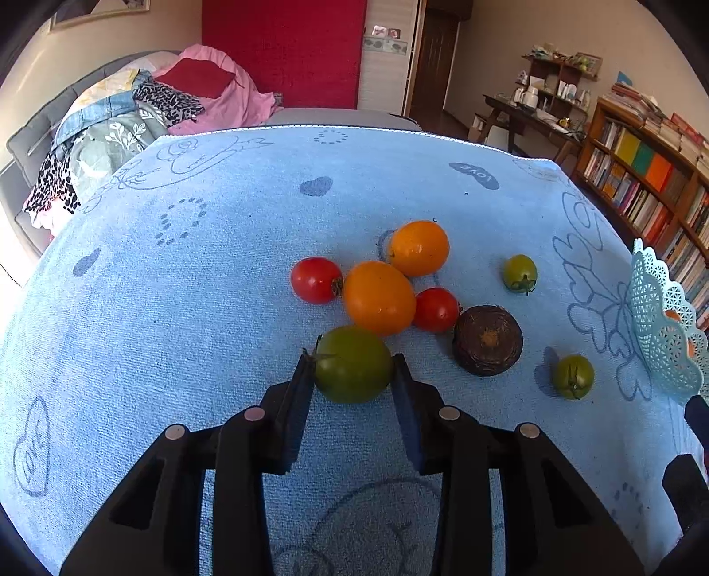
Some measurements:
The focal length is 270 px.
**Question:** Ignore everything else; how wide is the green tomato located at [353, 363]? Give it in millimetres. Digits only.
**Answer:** 31

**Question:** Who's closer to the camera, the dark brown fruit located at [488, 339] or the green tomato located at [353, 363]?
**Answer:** green tomato

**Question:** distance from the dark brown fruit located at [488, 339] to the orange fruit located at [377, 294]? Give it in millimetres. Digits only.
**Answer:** 63

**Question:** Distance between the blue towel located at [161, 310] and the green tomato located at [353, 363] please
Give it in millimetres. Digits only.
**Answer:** 127

